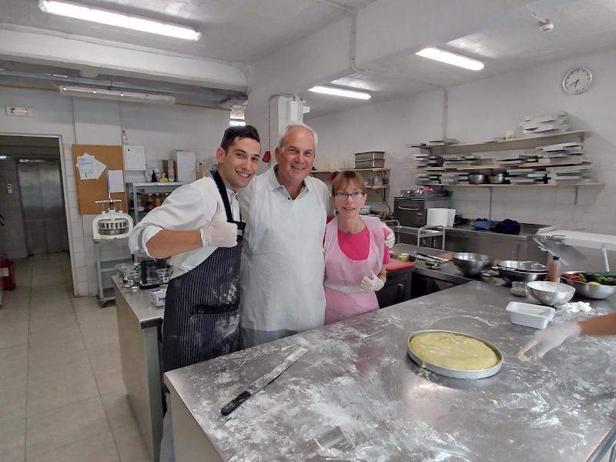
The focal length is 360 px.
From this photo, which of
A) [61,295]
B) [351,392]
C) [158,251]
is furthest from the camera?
[61,295]

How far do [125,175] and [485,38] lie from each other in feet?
16.2

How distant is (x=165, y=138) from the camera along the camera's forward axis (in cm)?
573

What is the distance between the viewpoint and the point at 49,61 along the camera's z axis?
11.9ft

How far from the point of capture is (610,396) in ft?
3.70

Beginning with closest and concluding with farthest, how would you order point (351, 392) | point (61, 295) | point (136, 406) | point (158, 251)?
point (351, 392)
point (158, 251)
point (136, 406)
point (61, 295)

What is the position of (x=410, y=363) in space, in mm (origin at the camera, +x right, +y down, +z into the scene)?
(363, 473, 1288)

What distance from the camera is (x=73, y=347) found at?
3.64 metres

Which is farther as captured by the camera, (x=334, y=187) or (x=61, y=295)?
(x=61, y=295)

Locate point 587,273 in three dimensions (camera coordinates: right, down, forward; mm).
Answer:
(1691, 258, 2186)

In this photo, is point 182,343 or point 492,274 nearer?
point 182,343

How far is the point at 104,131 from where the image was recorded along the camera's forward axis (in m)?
5.21

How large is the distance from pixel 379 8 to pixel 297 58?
1.18 metres

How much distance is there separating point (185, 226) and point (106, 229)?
364 centimetres

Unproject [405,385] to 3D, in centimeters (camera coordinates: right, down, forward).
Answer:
(31, 49, 116)

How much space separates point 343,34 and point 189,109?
11.0 feet

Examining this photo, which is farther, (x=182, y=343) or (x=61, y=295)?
(x=61, y=295)

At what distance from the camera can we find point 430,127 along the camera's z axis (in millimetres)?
5742

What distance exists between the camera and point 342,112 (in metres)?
7.27

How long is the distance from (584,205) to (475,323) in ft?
11.8

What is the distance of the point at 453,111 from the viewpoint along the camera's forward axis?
17.8ft

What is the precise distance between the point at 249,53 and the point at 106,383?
374 cm

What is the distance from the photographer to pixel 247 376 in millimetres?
1206
